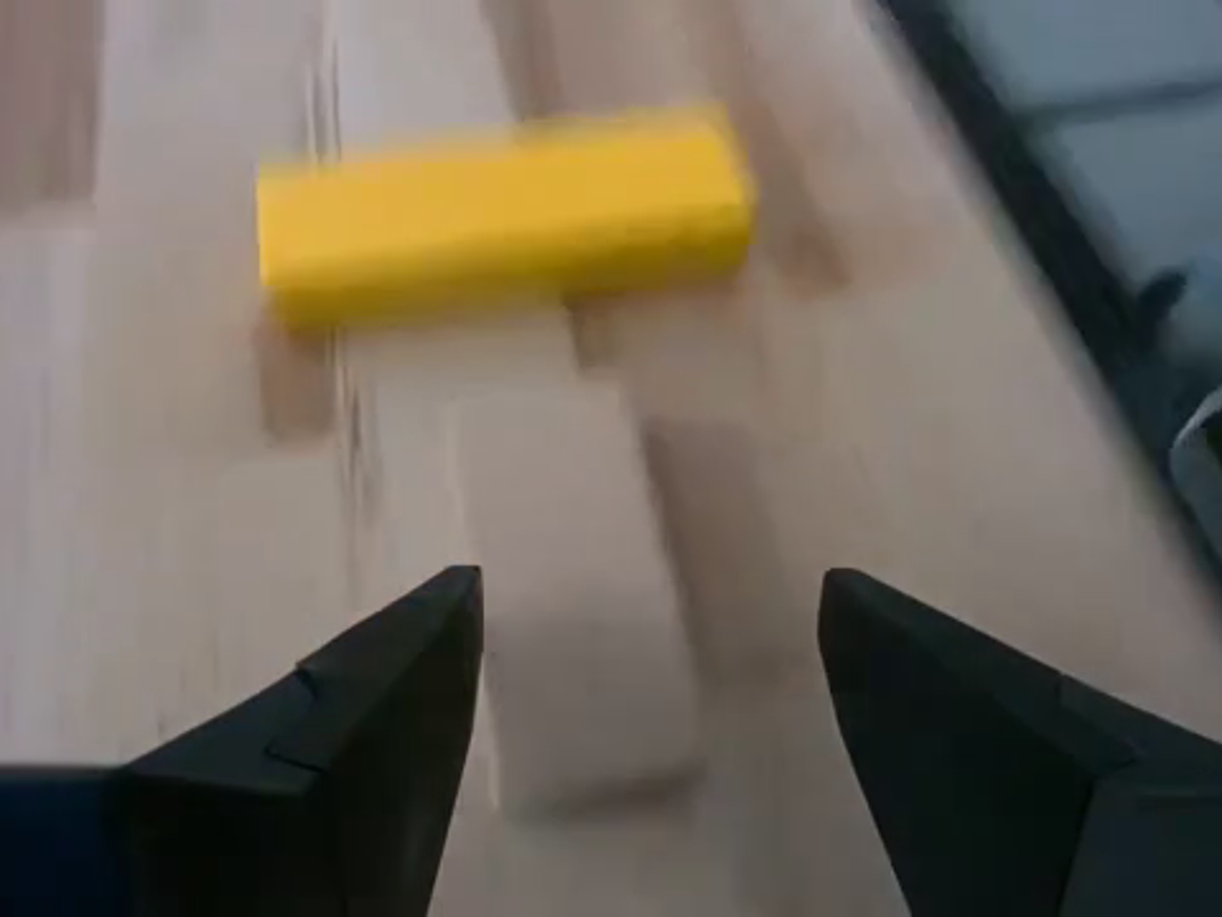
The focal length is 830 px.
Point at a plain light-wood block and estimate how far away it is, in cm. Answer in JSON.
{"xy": [589, 666], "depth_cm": 11.4}
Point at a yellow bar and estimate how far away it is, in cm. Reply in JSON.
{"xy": [576, 205], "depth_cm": 15.4}
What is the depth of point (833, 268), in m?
0.167
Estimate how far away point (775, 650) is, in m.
0.130
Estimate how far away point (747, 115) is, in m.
0.187
